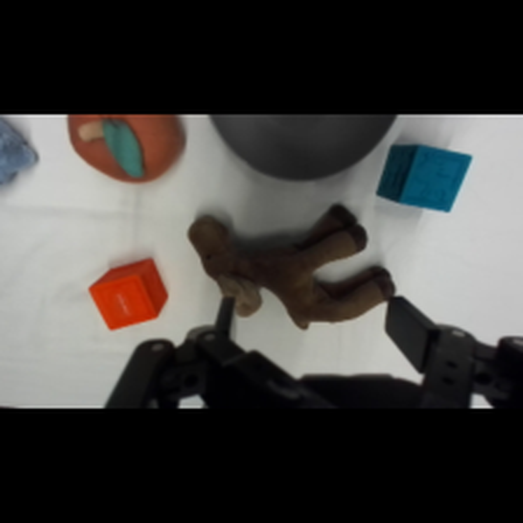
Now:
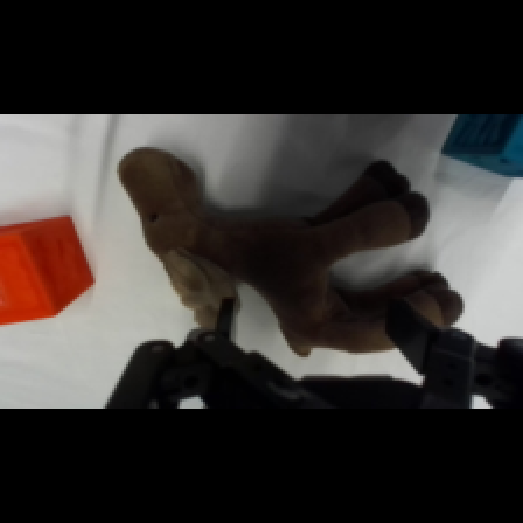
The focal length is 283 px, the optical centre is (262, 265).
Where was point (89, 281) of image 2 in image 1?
[165, 295]
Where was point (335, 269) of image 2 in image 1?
[316, 274]
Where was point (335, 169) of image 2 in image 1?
[310, 211]
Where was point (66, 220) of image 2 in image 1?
[150, 260]
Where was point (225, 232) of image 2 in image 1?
[249, 260]
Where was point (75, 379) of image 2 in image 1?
hidden
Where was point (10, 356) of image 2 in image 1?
[117, 348]
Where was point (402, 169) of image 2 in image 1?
[353, 206]
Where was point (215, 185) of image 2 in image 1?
[238, 229]
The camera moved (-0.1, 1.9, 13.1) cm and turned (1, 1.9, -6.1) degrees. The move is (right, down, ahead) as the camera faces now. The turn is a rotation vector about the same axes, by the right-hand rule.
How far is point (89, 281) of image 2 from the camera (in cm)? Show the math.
In image 1: (165, 295)
Lens distortion: small
With the camera's turn undone = (165, 295) rotated by (-1, -1.9, 6.1) degrees = (151, 289)
Shift in x = 151 - 89 = 62 px
Pixels from centre = 151 - 262 = -111 px
Depth = (focal length * move right - pixels from centre * move ahead) / shift = (283 * (-0.1) - (-111) * 13.1) / 62 = (-28.3 - (-1454.1)) / 62 = 1425.8 / 62 = 23.0 cm
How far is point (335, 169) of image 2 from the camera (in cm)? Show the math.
In image 1: (310, 211)
Lens distortion: small
With the camera's turn undone = (310, 211) rotated by (-1, -1.9, 6.1) degrees = (305, 221)
Shift in y = 221 - 169 = 52 px
Pixels from centre = 221 - 265 = -44 px
Depth = (focal length * move down - pixels from centre * move ahead) / shift = (283 * 1.9 - (-44) * 13.1) / 52 = (537.7 - (-576.4)) / 52 = 1114.1 / 52 = 21.4 cm
